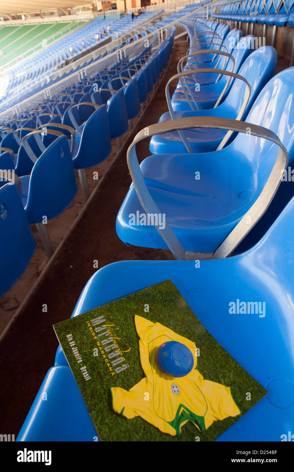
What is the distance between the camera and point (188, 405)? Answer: 0.578 meters
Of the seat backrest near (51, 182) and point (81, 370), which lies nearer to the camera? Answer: point (81, 370)
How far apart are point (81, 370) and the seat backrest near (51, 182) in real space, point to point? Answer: 1.069 meters
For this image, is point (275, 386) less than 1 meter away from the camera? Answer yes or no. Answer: yes
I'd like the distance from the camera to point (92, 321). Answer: 0.691 meters
